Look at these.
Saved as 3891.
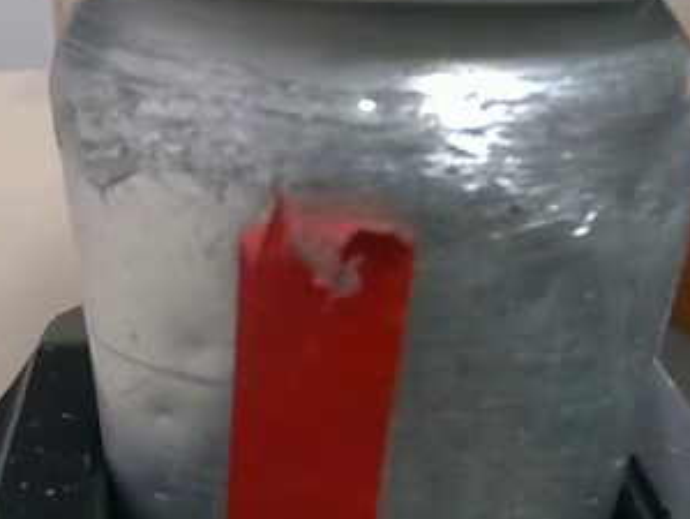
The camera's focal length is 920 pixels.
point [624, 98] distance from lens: 0.06m
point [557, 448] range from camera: 0.06m
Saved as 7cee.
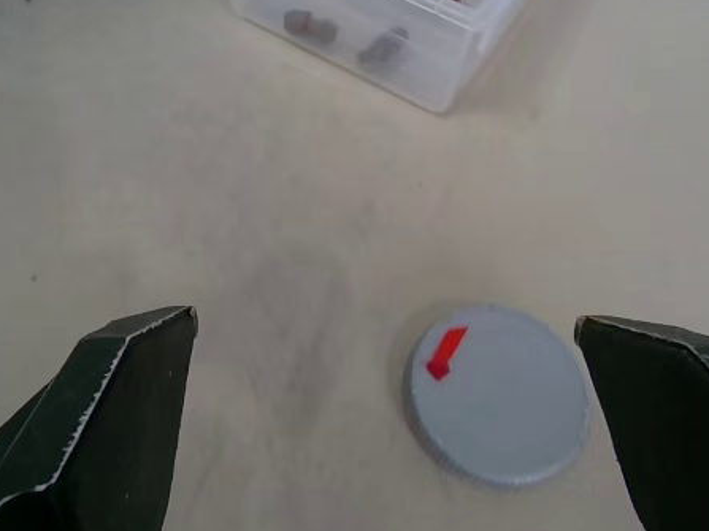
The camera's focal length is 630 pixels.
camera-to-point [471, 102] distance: 0.24m
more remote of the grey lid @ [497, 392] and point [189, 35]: point [189, 35]
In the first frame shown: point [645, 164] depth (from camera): 0.06m
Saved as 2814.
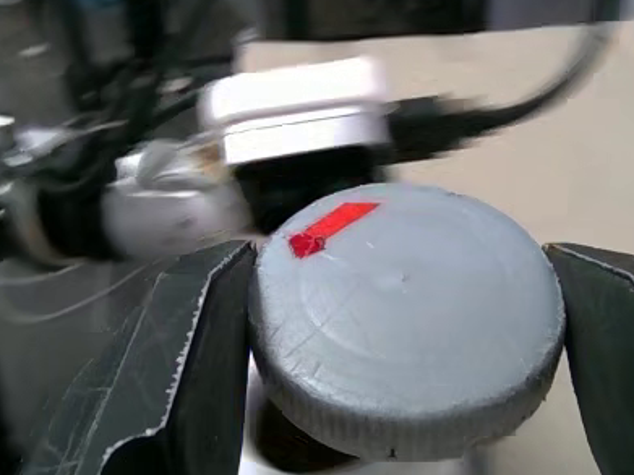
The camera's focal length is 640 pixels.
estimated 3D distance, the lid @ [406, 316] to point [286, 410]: 0.02m
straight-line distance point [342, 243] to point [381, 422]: 0.03m
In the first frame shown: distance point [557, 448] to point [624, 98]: 0.02m
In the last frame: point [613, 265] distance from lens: 0.08m
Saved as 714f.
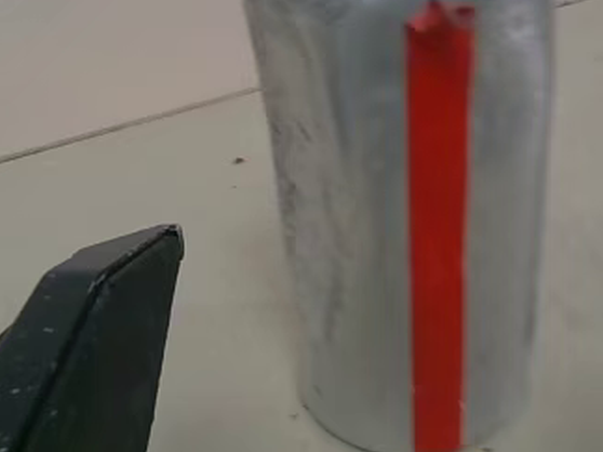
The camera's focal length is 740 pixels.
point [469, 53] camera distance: 0.11m
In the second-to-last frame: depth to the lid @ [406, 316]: 0.09m
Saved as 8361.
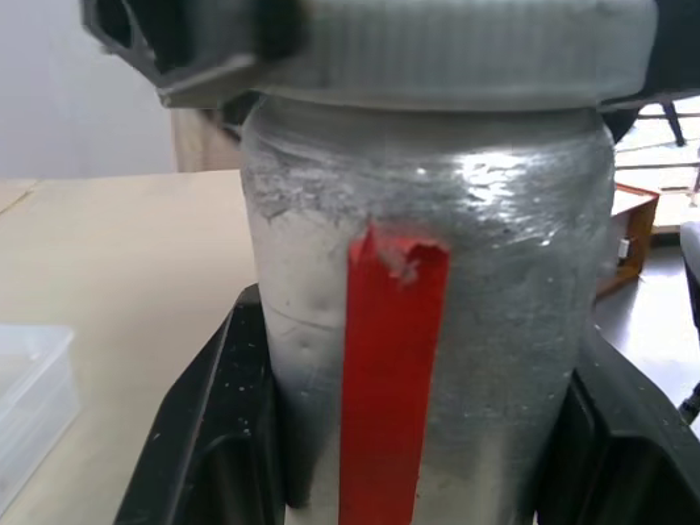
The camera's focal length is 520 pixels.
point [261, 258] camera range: 0.06m
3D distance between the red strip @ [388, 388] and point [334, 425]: 0.01m
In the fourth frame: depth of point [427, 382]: 0.15m
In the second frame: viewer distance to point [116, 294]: 0.18m
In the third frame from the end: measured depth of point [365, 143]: 0.15m
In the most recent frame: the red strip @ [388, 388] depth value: 0.06m
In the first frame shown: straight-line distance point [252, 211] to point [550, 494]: 0.03m
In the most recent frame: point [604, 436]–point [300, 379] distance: 0.04m
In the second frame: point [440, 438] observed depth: 0.15m
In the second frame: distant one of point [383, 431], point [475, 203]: point [475, 203]
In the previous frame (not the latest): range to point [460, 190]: 0.13m
